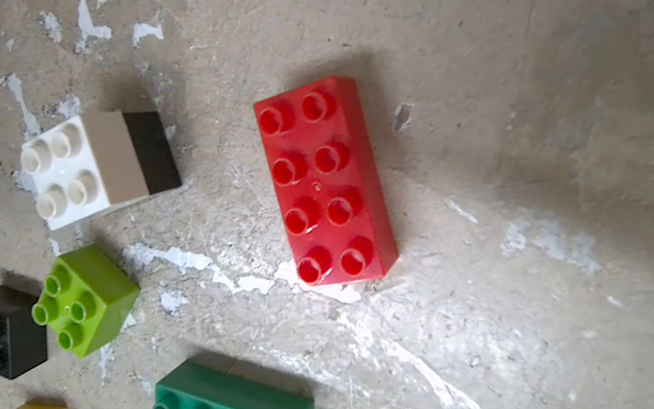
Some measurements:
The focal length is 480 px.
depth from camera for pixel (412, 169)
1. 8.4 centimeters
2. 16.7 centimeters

2.

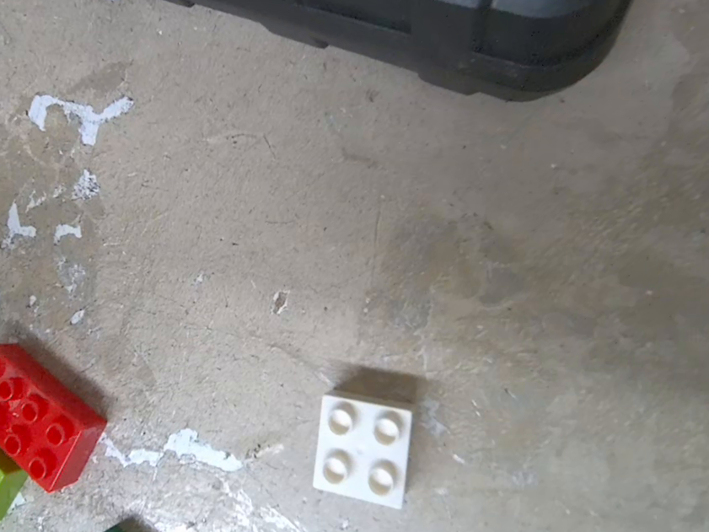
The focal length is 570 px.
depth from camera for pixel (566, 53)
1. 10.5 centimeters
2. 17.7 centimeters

2.

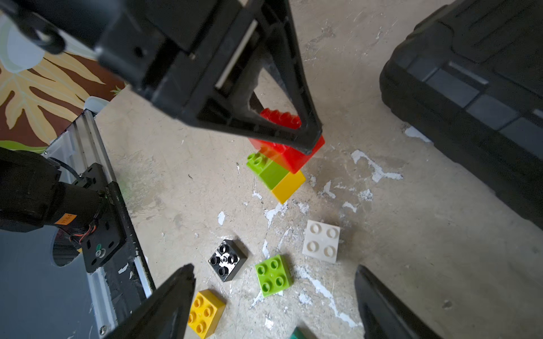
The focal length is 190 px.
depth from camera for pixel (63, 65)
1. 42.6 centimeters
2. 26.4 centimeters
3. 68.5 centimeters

1.

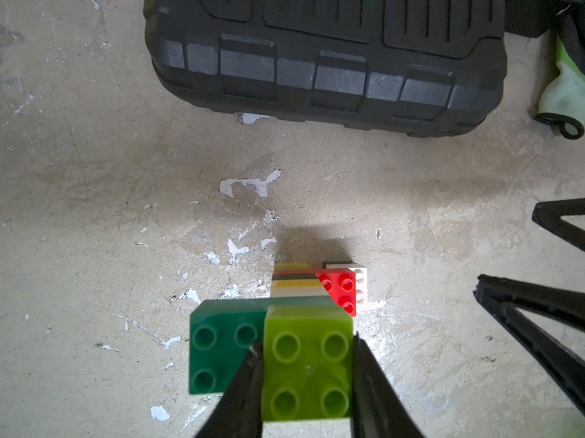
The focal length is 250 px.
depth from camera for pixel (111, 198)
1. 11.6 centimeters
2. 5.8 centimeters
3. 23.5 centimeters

3.

